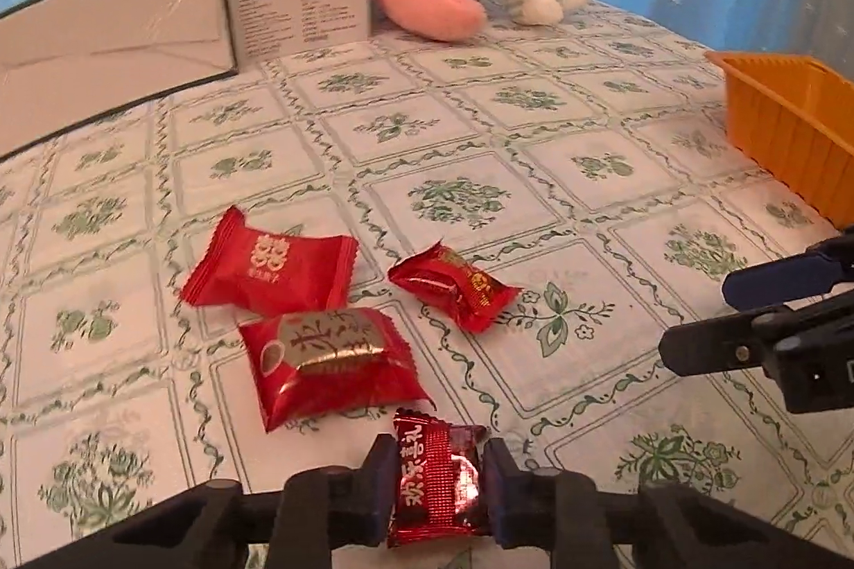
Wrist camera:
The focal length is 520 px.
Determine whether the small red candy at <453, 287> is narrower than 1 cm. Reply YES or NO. NO
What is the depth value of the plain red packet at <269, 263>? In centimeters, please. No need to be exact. About 20 cm.
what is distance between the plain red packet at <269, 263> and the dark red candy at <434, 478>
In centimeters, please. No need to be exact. Somewhere around 11 cm.
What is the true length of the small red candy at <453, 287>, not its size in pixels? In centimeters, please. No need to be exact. My estimate is 4 cm.
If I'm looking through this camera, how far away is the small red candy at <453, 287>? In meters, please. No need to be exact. About 0.21 m from the camera.
